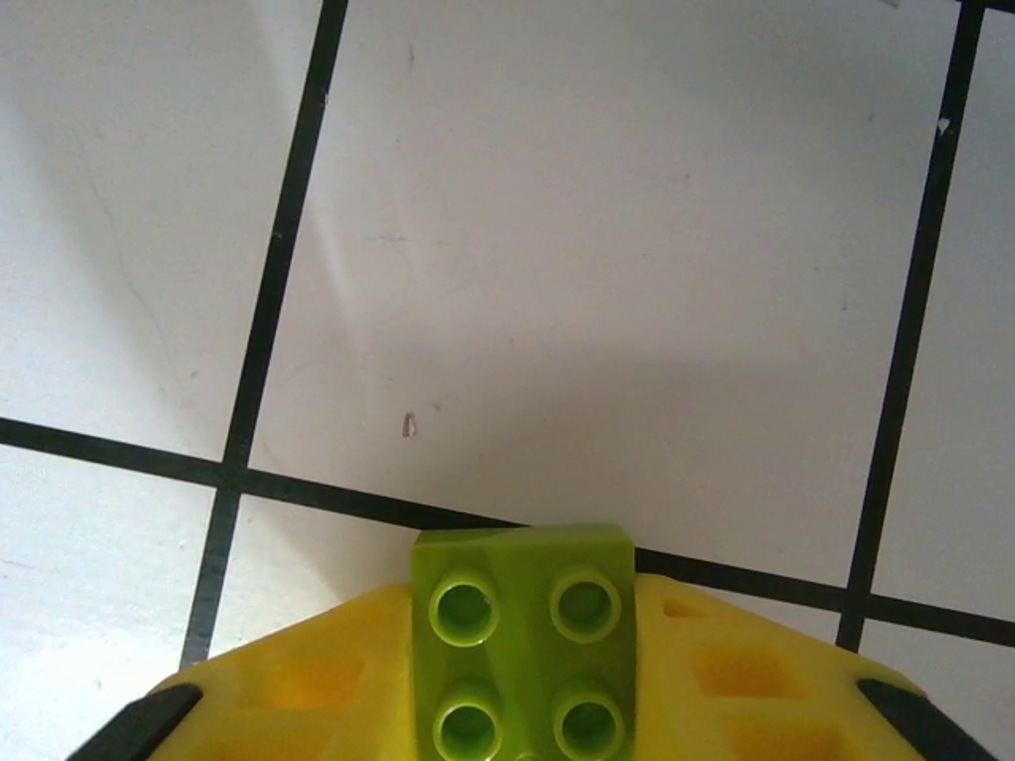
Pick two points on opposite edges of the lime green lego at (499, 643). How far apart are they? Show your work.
Physical span ≈ 2.5 cm
Edges: (413, 643), (635, 643)
Span in pixels = 635 − 413 = 222 px
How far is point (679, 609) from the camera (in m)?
0.08
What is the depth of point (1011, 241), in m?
0.10
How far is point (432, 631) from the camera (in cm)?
7.4
